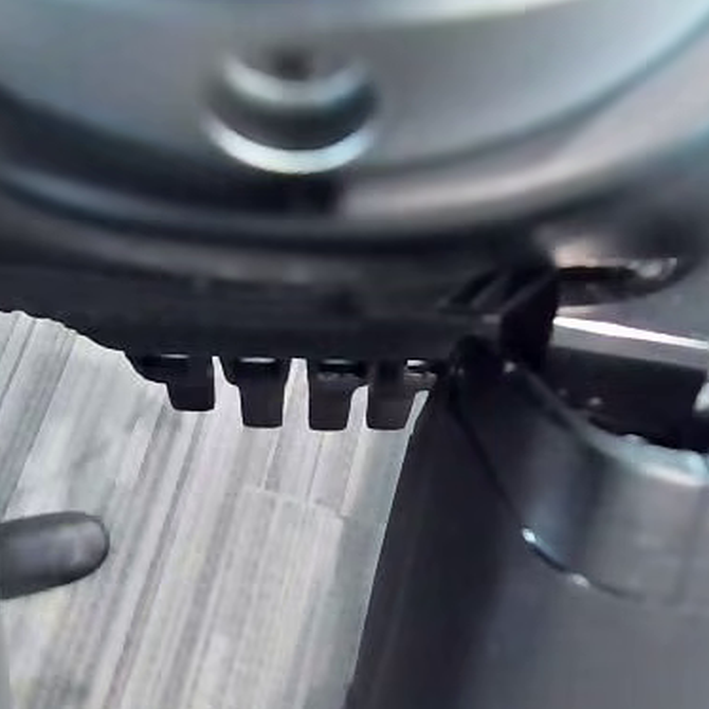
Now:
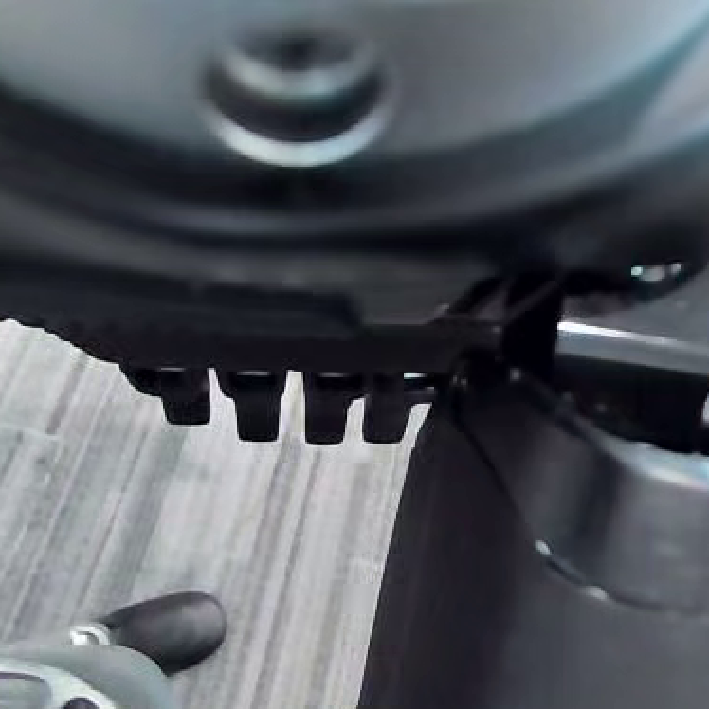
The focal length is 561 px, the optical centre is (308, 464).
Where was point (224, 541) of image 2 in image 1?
[108, 462]
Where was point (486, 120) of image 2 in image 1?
moved
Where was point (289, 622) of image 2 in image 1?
[172, 544]
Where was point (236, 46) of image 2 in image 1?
moved
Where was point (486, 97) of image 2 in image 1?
moved
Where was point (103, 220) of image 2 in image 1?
on the gripper
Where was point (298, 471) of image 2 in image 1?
hidden
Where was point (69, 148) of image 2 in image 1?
on the gripper
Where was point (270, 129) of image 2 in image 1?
moved
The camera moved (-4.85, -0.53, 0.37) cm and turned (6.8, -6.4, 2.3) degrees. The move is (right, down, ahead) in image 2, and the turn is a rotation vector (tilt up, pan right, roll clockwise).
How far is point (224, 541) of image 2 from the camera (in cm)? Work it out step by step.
Same point in image 1: (108, 462)
Lens distortion: small
Without the rotation = (108, 462) rotated by (-6.8, 6.4, -2.3) degrees = (176, 535)
Shift in x = 176 - 224 = -48 px
Pixels from centre = 176 - 308 = -132 px
Depth = (focal length * move right - pixels from centre * move ahead) / shift = (561 * (-4.85) - (-132) * 0.37) / (-48) = (-2720.85 - (-48.84)) / (-48) = -2672.01 / (-48) = 55.7 cm
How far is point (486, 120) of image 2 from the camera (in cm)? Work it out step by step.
Same point in image 1: it moved, so can't triangulate
Depth by eye ~ 4.5 cm
